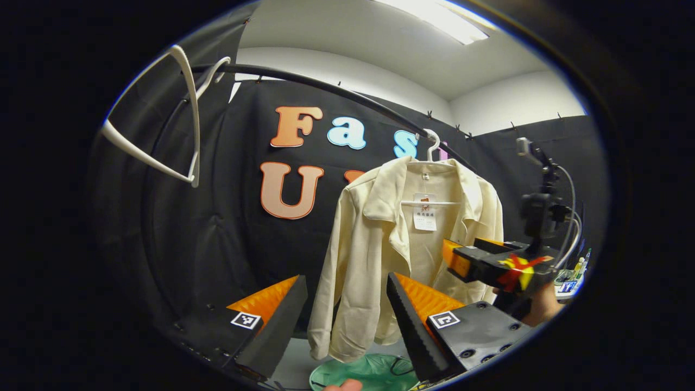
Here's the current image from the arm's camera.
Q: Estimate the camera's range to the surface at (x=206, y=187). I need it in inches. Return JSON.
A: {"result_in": 25.1}
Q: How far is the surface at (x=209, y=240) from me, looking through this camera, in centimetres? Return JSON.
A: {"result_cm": 62.0}
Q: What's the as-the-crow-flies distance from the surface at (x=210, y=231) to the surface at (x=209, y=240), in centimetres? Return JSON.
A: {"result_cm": 5.4}
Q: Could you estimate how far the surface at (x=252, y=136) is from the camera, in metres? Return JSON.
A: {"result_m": 0.800}
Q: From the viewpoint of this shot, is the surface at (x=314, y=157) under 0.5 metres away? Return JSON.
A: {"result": false}
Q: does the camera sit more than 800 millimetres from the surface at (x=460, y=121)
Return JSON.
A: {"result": true}
